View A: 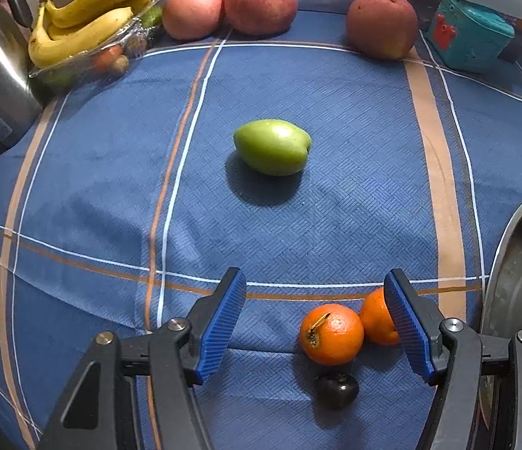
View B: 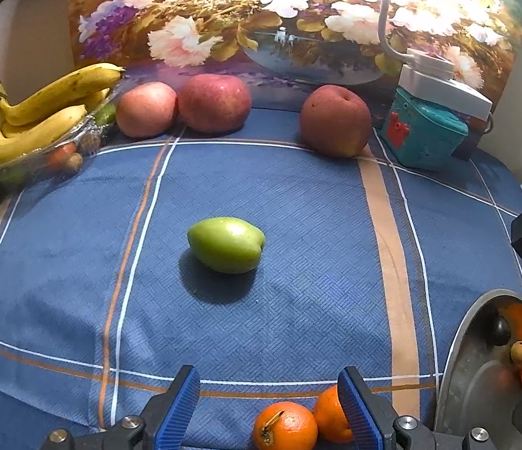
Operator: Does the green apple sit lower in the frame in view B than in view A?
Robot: Yes.
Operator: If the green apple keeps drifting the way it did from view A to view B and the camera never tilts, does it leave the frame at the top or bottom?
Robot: Bottom.
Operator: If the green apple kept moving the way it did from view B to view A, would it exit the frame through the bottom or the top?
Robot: The top.
